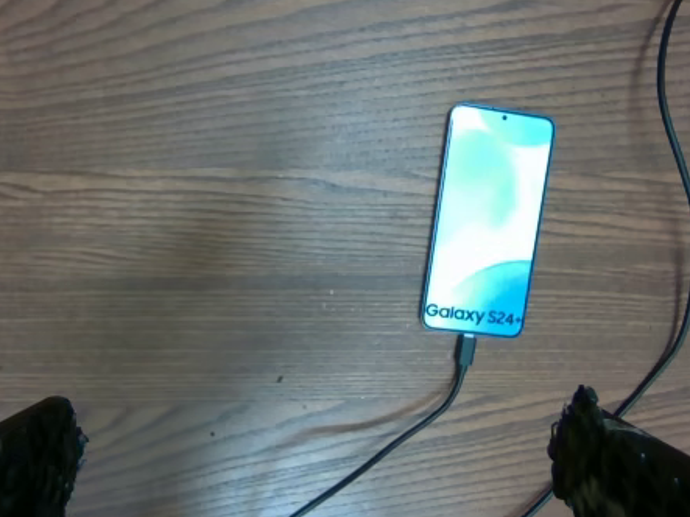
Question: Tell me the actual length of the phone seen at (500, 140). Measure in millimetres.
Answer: 157

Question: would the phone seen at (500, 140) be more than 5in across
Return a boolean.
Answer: false

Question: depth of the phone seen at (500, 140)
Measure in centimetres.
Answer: 35.1

